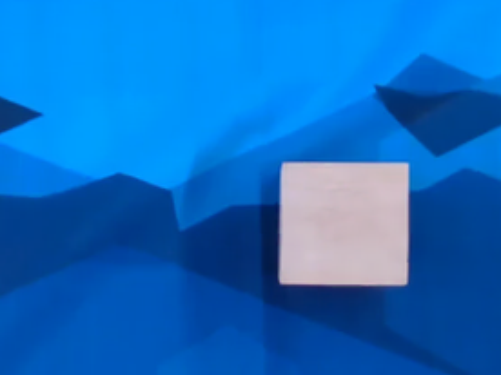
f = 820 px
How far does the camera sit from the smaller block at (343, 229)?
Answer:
0.387 metres
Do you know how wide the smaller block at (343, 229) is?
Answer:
0.060 metres
